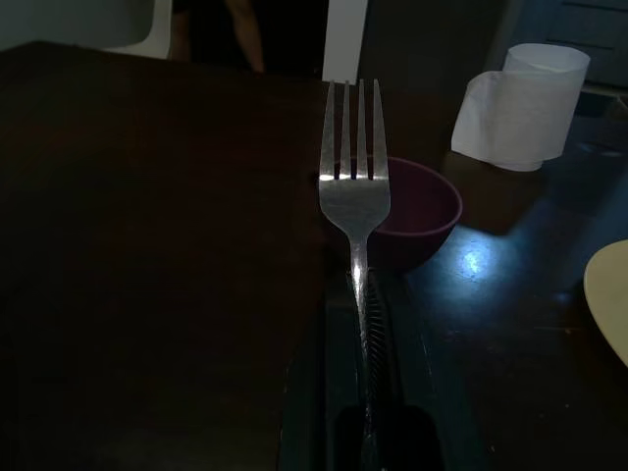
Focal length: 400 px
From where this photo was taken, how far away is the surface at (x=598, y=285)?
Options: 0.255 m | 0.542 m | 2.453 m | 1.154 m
0.255 m
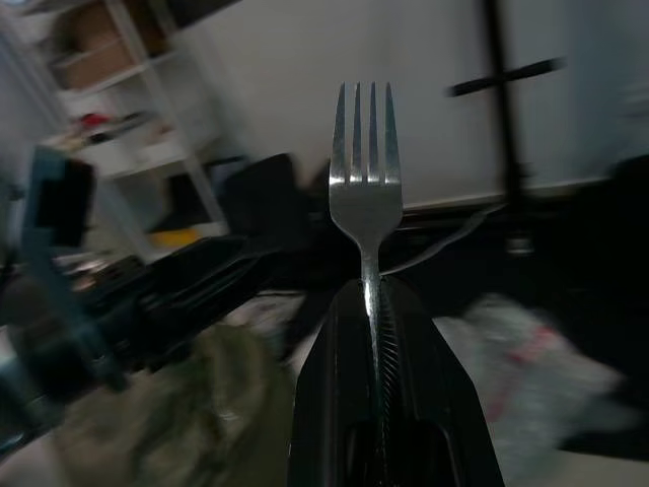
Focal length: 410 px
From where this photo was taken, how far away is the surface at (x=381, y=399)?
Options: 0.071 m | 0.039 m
0.071 m
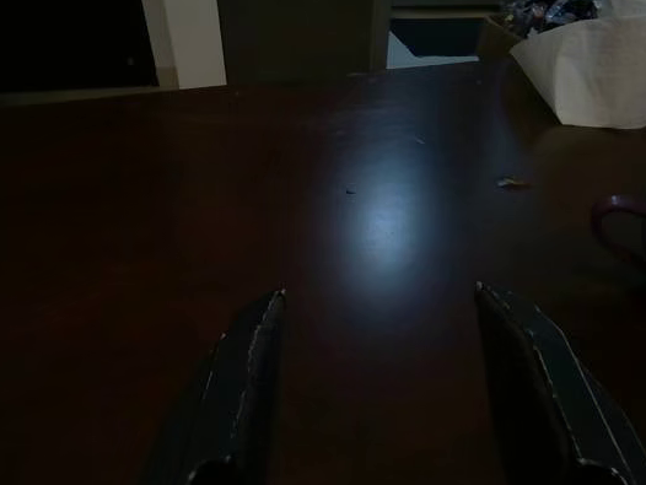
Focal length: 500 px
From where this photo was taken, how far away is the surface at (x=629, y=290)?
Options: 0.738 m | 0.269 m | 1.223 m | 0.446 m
0.269 m
